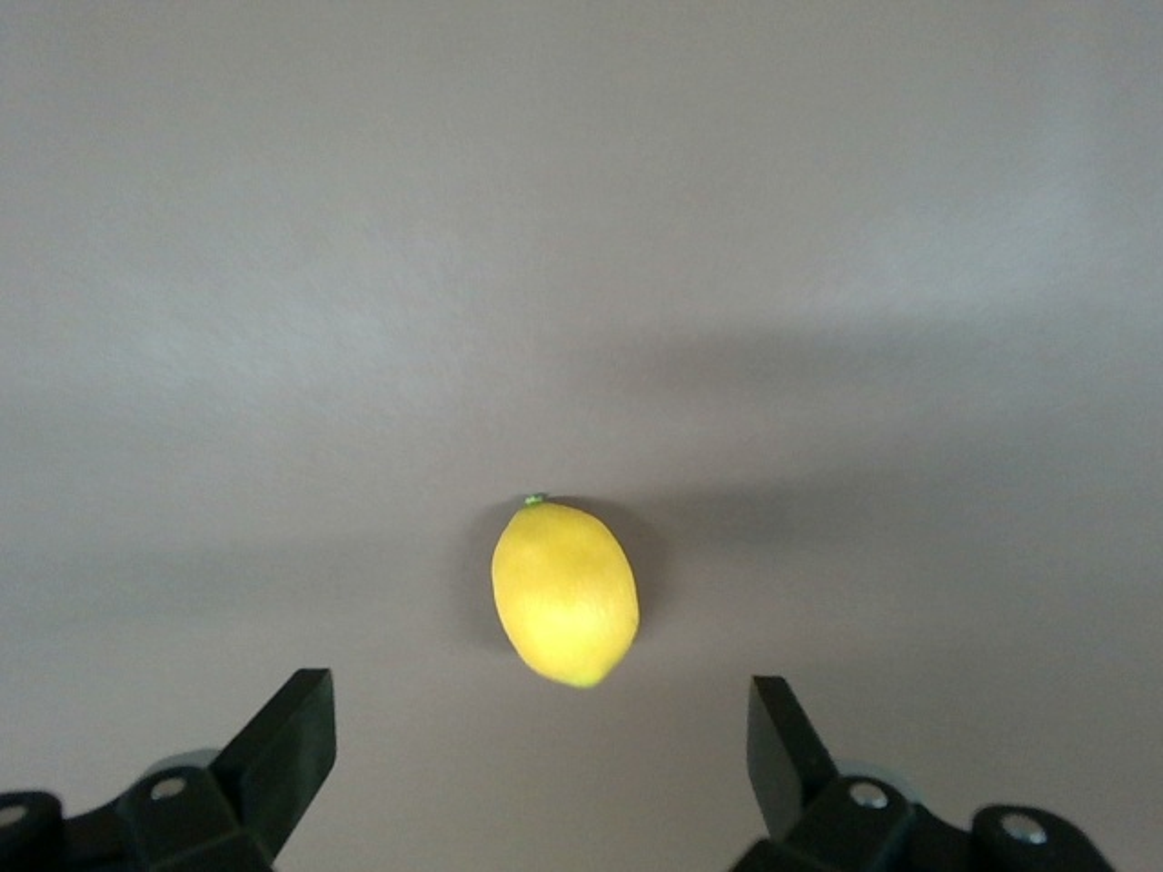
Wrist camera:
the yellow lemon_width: 72 mm.
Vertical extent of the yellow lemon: 44 mm.
